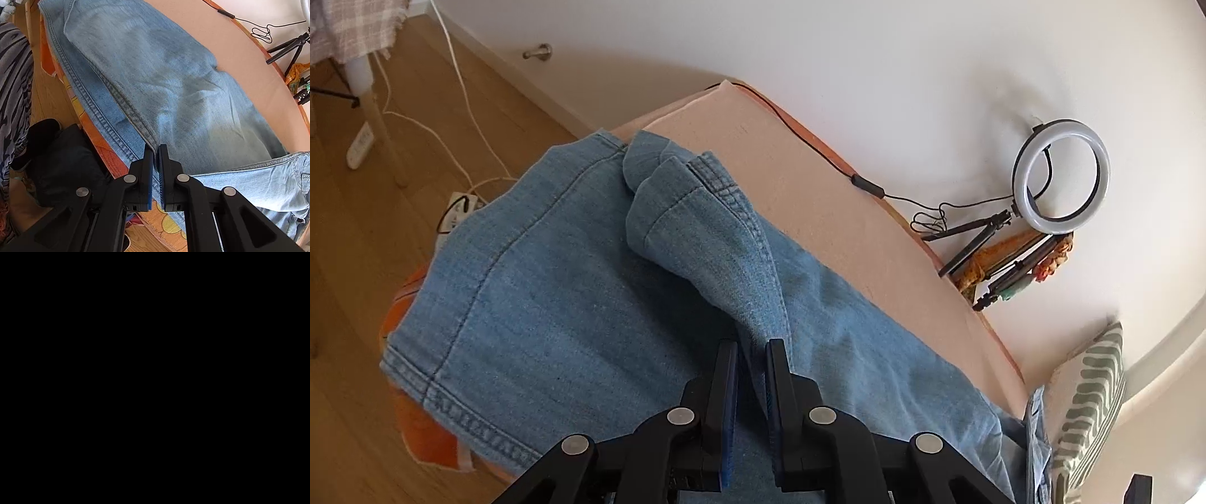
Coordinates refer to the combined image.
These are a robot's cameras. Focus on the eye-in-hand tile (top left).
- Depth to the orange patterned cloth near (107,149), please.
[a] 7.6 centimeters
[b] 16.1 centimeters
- [b]
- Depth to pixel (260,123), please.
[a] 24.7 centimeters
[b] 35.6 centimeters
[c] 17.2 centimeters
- [a]
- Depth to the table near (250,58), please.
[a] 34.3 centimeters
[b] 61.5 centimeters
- [a]
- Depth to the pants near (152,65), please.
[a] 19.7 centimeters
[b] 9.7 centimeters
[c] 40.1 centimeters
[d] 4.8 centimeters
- [a]
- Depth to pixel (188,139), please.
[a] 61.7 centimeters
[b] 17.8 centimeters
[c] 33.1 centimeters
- [b]
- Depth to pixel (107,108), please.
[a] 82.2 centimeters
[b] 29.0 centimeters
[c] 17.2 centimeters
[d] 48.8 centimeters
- [c]
